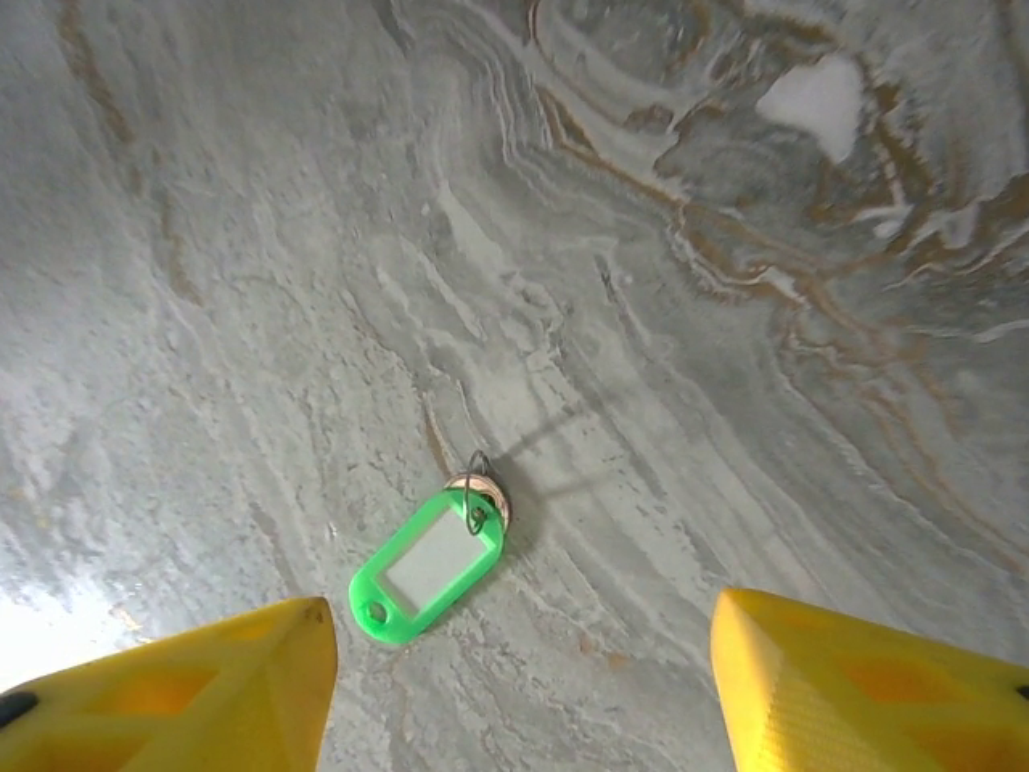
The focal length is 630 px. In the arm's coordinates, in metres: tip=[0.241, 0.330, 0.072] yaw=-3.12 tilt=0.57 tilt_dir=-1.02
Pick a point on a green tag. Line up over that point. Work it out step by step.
Green tag: pixel (434, 558)
Going straight down, the gripper lands at: (594, 549)
Offset right in the image ~ -0.039 m
Offset up in the image ~ -0.004 m
Image right, in the arm's axes = (cos(yaw), sin(yaw)) = (cos(-3.12), sin(-3.12)) = (-1.000, -0.022)
Image up, in the arm's axes = (-sin(yaw), cos(yaw)) = (0.022, -1.000)
Move = offset right * image right + offset up * image up = -0.039 * (-1.000, -0.022) + (-0.004) * (0.022, -1.000) = (0.039, 0.005) m
Target = tip + move = (0.241, 0.330) + (0.039, 0.005) = (0.280, 0.335) m
Length of the move = sqrt(0.039**2 + 0.005**2) = 0.039 m
Lined up to begin with (within 0.02 m)? 0.039 >= 0.02, so no
